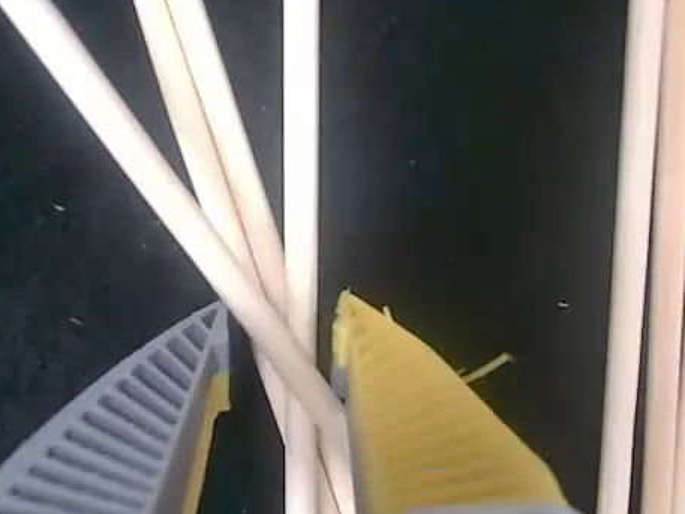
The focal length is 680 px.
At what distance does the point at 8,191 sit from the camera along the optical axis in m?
0.114

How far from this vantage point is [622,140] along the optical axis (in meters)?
0.127

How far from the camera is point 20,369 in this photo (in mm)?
122

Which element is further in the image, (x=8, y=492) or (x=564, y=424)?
(x=564, y=424)

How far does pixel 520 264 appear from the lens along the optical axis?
5.13 inches

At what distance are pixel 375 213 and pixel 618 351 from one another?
0.054 m

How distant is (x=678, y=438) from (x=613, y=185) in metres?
0.054

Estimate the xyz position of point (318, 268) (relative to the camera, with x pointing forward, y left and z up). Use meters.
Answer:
(0.122, 0.004, -0.002)

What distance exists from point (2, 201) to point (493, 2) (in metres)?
0.092

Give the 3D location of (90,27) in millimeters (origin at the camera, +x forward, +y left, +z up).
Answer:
(110, 42, 38)

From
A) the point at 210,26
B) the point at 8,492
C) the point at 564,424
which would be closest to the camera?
the point at 8,492

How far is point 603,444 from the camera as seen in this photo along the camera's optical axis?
141 mm

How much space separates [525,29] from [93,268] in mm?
87

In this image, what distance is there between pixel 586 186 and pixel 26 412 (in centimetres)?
11.1

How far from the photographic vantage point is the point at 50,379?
123 millimetres

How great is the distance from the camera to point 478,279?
0.130 metres

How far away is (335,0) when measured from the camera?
0.378 ft

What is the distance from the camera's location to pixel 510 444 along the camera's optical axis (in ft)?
0.311

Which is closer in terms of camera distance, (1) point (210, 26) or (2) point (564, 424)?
(1) point (210, 26)

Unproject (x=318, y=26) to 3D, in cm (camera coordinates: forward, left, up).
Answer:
(11.5, 0.4, 4.0)

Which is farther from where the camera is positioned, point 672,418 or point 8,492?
point 672,418

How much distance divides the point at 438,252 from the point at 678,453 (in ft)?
0.214

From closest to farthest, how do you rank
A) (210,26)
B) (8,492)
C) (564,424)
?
1. (8,492)
2. (210,26)
3. (564,424)
